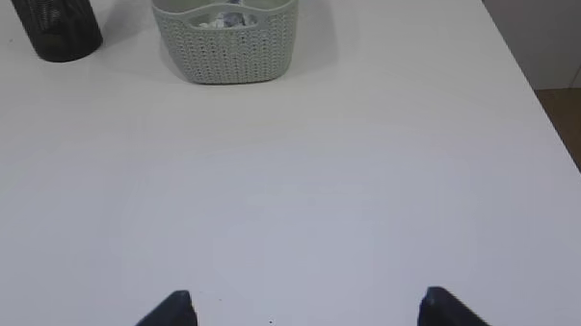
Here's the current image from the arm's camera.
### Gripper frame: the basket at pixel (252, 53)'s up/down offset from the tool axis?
Up: 0.5 in.

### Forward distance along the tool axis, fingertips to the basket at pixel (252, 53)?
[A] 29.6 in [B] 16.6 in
[B]

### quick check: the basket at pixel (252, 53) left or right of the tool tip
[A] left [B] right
[A]

